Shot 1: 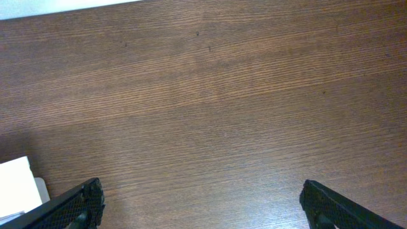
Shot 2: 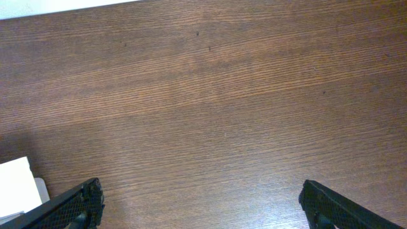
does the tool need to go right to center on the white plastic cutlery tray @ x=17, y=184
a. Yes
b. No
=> b
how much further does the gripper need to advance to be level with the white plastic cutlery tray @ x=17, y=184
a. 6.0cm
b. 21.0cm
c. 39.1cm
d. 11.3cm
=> d
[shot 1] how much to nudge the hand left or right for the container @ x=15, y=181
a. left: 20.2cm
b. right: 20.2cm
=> a
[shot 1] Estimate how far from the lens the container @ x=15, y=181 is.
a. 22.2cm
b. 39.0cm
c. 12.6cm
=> a
